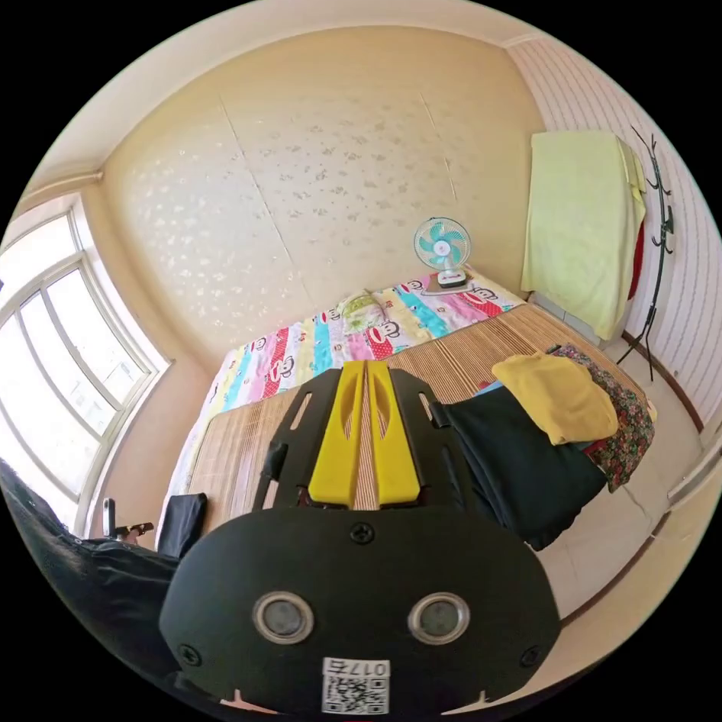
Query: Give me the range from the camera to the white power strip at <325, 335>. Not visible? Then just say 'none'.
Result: none
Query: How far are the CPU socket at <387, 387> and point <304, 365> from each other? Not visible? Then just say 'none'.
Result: none
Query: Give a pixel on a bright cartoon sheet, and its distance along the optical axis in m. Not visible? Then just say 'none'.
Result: <331, 349>, 1.29 meters
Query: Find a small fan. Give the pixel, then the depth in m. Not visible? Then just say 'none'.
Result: <443, 250>, 1.25 meters
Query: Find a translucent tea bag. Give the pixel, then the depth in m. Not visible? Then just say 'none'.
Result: none
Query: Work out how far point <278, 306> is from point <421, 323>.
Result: 1.13 meters.
